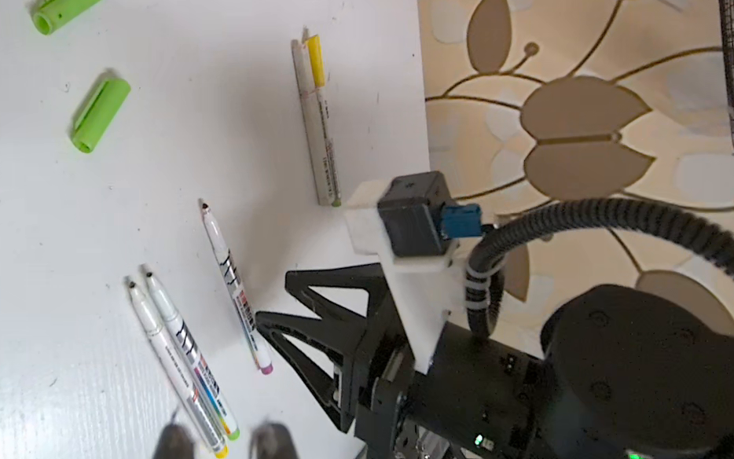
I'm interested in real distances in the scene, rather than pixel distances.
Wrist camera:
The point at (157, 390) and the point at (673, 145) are 64.2 centimeters apart.
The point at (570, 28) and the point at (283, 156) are 47.8 centimeters apart.
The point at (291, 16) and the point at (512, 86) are 41.9 centimeters apart.
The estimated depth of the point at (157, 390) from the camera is 28.2 centimeters.
